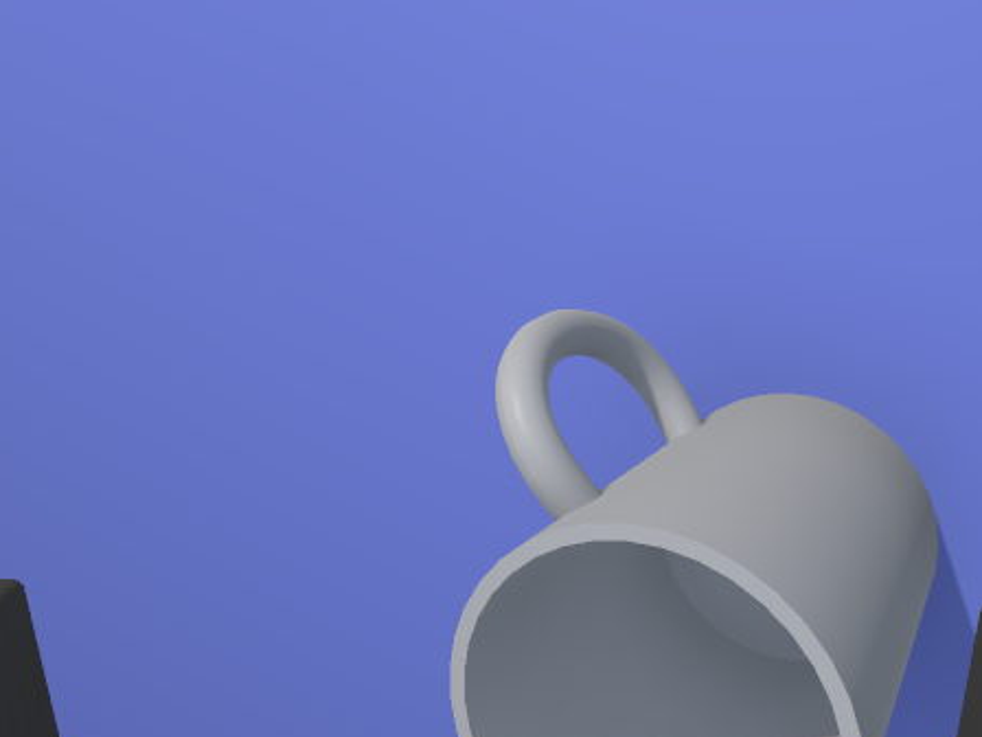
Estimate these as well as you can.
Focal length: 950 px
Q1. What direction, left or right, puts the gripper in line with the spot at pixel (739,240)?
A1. right

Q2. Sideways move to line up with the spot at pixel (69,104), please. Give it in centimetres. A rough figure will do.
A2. left by 17

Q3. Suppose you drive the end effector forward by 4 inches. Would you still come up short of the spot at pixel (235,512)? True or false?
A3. true

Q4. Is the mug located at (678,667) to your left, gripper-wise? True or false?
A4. false

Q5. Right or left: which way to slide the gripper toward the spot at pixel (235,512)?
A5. left

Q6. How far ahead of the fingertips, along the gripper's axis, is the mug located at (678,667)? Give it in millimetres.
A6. 116

